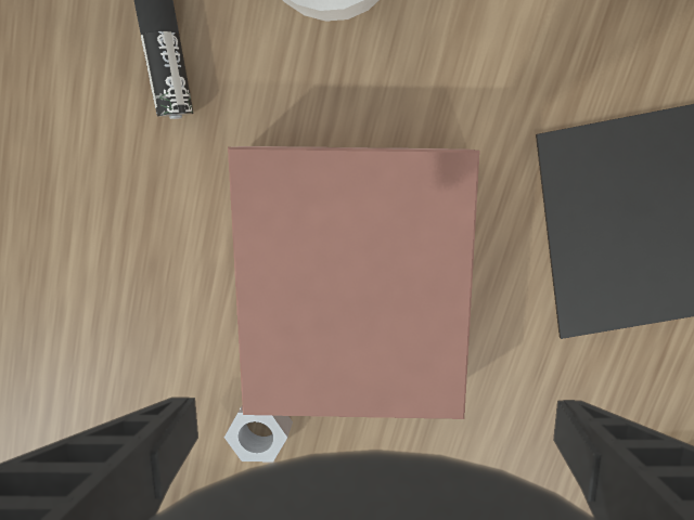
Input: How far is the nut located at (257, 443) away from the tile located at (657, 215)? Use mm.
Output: 211 millimeters.
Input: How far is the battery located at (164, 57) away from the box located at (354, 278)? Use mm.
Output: 113 millimeters.
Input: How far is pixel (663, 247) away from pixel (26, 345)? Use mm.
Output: 297 millimeters.
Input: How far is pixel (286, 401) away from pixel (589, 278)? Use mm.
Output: 143 millimeters.
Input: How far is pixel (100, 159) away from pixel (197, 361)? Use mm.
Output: 101 millimeters.
